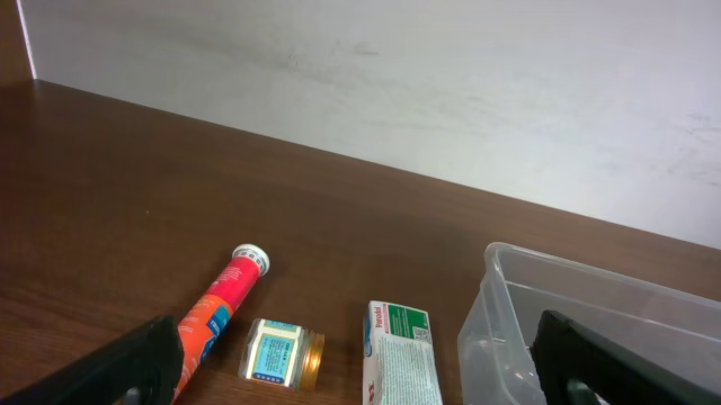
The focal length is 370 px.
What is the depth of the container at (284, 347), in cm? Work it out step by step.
Real size ≈ 4.9 cm
Edges: (246, 346), (320, 363)
Apparent size = sqrt((320 - 246)^2 + (363 - 346)^2) = 76 px
Distance = focal length * real size / apparent size = 370 * 4.9 / 76 = 23.9 cm
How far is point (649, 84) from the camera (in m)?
0.534
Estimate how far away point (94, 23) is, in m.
0.555
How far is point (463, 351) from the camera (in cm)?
31.2
